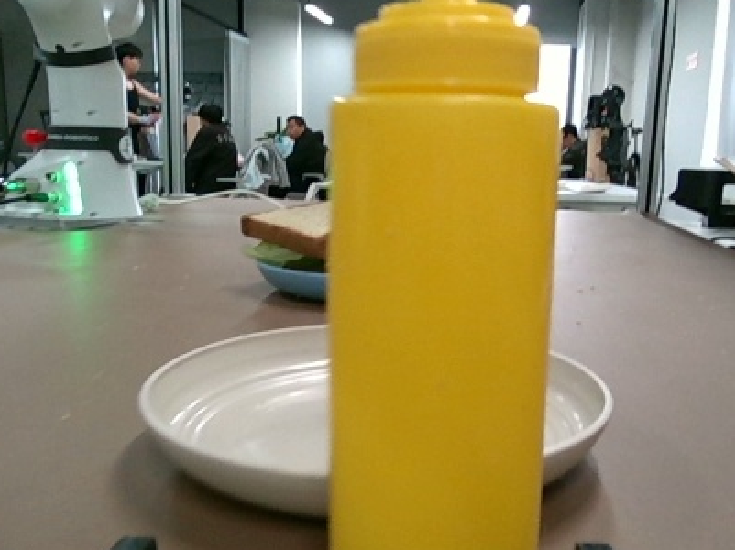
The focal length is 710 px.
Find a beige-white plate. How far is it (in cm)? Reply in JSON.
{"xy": [237, 409], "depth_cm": 31.8}
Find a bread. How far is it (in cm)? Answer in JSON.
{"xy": [297, 230], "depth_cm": 59.6}
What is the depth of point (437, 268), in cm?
13.1
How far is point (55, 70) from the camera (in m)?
1.036
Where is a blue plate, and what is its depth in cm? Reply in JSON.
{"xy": [307, 285], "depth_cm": 58.1}
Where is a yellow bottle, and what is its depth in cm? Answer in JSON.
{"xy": [444, 204], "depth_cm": 12.8}
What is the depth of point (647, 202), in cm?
168.6
